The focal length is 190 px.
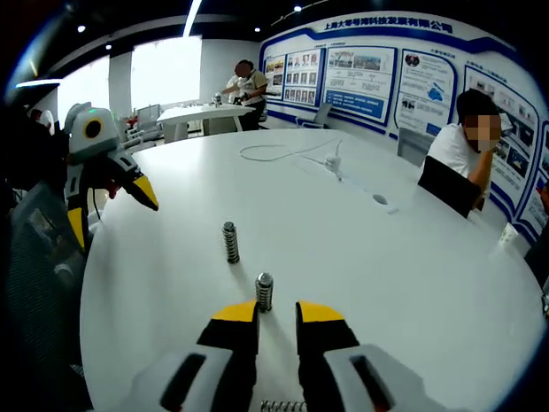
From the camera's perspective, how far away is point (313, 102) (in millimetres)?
2738

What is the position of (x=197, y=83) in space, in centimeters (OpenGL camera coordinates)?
(-182.8, 289.9, -342.9)

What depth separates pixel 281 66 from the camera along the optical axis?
3138 mm

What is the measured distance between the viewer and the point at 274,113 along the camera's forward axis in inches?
152.92

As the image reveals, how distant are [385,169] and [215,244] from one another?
0.61m

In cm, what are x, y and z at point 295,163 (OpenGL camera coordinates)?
(5.8, 12.1, -51.6)

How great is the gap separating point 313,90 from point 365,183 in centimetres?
291.3

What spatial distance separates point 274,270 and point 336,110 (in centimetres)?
278.1

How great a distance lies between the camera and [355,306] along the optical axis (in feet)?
0.58

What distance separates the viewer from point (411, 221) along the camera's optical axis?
32.4cm

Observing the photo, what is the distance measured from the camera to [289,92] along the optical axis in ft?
10.53

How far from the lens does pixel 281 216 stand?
309 mm

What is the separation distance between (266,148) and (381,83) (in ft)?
6.81

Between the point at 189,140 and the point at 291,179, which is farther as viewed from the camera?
the point at 189,140

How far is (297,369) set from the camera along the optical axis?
120 millimetres

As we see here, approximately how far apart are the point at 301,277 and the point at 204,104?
4.62 meters

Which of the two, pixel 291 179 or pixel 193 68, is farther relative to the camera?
pixel 193 68

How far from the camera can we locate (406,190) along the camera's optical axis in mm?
450

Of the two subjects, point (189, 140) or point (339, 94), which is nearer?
point (189, 140)

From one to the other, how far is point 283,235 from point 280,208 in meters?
0.07

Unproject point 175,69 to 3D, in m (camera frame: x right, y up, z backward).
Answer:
(-2.279, 3.174, -2.982)

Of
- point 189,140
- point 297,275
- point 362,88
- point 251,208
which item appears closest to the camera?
point 297,275

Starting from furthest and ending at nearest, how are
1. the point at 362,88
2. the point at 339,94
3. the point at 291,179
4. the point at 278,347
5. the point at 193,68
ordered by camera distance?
the point at 193,68
the point at 339,94
the point at 362,88
the point at 291,179
the point at 278,347
